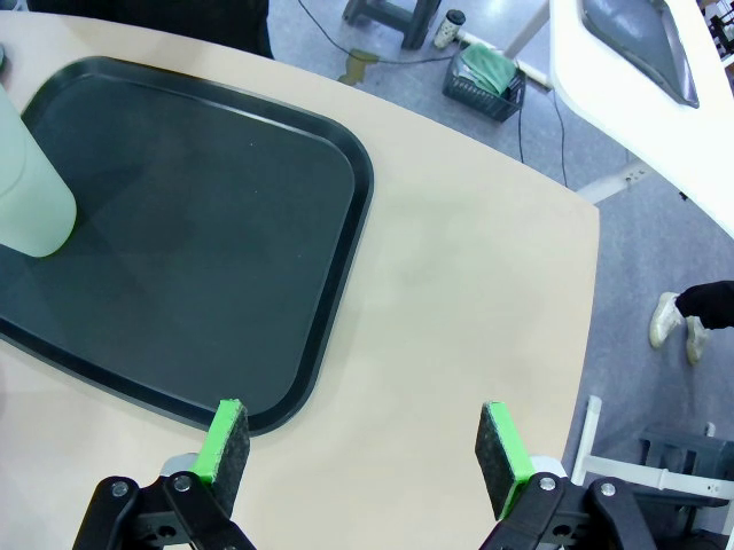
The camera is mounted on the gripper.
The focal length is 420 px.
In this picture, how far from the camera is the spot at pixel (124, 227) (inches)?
11.3in

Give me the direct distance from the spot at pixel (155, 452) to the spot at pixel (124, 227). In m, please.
0.176m

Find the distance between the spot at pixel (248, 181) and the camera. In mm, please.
318mm

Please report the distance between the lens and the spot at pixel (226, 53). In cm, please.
33.8cm

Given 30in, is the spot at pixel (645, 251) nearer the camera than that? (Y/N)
N

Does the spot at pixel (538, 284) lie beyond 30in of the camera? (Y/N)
N

